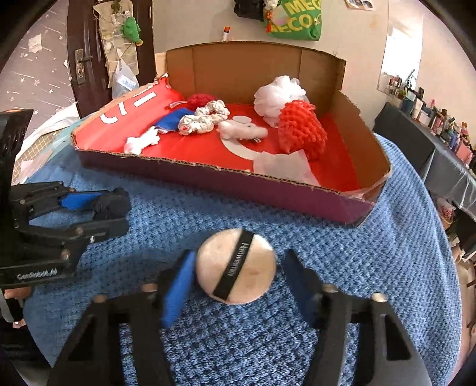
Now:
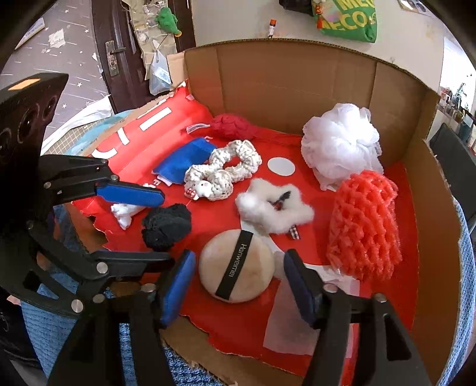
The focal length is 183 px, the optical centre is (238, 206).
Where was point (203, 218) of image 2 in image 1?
[195, 143]
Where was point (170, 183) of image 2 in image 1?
[166, 131]
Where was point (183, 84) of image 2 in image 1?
[165, 75]
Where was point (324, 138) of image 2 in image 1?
[268, 95]
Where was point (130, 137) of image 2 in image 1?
[127, 110]
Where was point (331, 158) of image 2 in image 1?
[274, 105]
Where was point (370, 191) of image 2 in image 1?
[296, 105]
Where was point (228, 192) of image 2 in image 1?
[210, 128]
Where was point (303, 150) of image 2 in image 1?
[256, 107]
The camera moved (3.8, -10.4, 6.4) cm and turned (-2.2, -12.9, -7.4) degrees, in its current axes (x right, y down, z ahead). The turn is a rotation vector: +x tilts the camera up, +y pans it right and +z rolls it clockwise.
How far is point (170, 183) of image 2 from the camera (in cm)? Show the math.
In image 1: (166, 131)
Lens distortion: too large to triangulate
Depth ≈ 18.3 cm
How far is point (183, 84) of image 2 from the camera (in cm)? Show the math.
In image 1: (165, 75)
Lens distortion: too large to triangulate
Depth ≈ 22.7 cm
